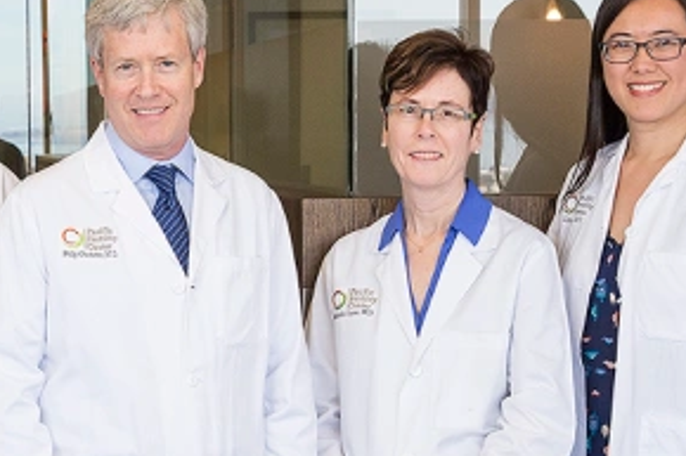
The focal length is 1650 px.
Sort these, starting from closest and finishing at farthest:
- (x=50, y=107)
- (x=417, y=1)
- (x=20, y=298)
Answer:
(x=20, y=298)
(x=417, y=1)
(x=50, y=107)

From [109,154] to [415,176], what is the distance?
49cm

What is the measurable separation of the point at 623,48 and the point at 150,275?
0.89m

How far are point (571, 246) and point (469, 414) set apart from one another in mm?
395

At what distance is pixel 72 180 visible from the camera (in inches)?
101

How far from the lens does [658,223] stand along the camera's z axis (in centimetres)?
271

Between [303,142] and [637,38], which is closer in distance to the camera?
[637,38]

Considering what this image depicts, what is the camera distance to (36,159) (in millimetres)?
8109

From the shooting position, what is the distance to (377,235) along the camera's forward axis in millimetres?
2784

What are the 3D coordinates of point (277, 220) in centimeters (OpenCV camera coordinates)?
(-11, -1, 269)

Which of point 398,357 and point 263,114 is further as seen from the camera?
point 263,114

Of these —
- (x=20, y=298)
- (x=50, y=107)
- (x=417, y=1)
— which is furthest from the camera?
(x=50, y=107)

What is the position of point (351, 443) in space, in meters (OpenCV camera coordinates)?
(0.01, 0.35, 2.71)

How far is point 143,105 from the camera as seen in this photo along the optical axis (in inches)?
99.6

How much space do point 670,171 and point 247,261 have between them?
0.71 m

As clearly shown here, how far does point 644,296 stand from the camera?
8.83 feet

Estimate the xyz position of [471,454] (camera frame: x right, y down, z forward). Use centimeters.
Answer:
(21, 36, 264)

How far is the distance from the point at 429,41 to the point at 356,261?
38 cm

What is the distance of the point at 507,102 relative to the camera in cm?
333

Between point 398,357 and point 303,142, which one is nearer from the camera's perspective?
point 398,357

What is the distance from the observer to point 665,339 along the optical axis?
2.68 m

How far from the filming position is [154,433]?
249 centimetres

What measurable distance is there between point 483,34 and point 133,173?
39.6 inches
